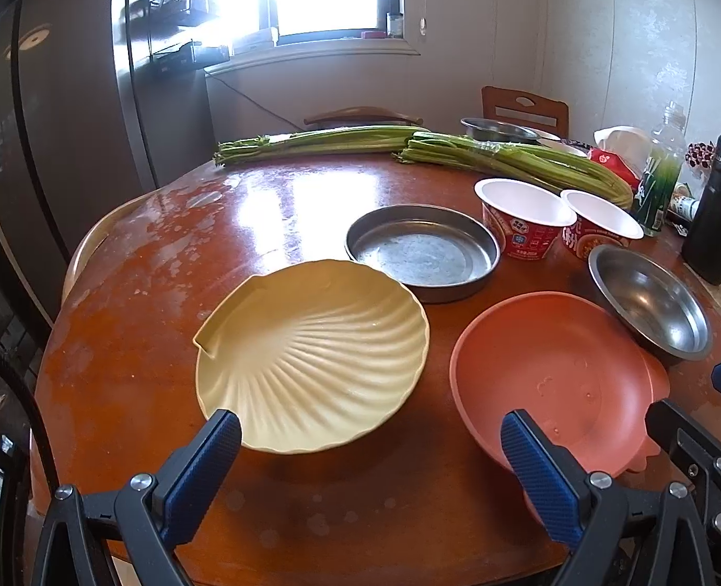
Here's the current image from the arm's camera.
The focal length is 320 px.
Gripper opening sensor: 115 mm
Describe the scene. A yellow shell-shaped plate and a reddish-orange dish sit near a two-fingered gripper. Behind them are a round metal pan, a metal bowl, two paper cups and bunches of long green stalks. A bright window is in the background.
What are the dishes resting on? They are on a glossy reddish-brown wooden table.
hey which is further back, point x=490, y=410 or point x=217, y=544 point x=490, y=410
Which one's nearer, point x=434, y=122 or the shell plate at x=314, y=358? the shell plate at x=314, y=358
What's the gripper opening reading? 115 mm
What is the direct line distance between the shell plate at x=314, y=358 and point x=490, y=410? 112 millimeters
